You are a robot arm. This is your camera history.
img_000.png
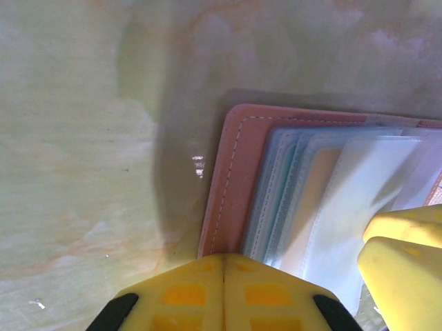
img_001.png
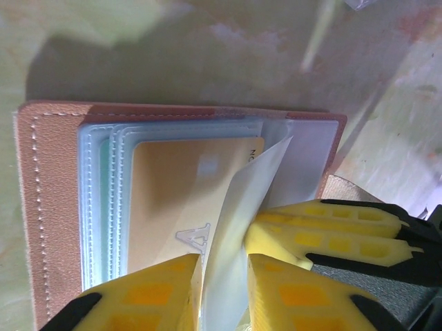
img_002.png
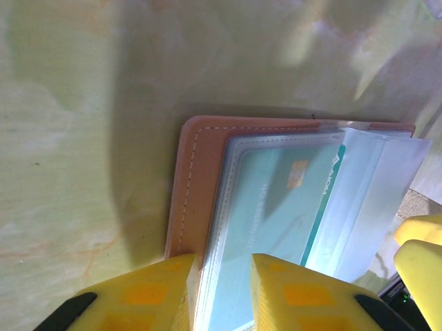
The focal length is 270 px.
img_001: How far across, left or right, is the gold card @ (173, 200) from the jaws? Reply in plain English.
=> The lateral shift required before the jaws line up with the gold card @ (173, 200) is 0.018 metres to the left.
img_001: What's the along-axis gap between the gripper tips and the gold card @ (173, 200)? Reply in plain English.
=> The approach-axis offset between the TCP and the gold card @ (173, 200) is 0.007 metres.
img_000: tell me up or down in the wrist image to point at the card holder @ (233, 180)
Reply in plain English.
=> Judging by the wrist camera, the tool tip reaches alignment with the card holder @ (233, 180) by moving up.
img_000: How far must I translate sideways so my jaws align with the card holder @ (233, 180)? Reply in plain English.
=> Seen from the wrist camera, the card holder @ (233, 180) is offset from the fingertips by 0.003 metres to the right.
